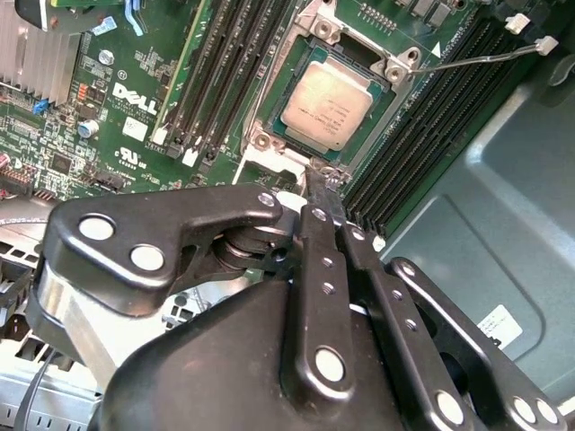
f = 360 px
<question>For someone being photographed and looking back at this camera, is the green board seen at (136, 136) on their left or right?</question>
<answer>right</answer>
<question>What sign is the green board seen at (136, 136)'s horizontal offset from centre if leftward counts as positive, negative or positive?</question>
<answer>positive</answer>
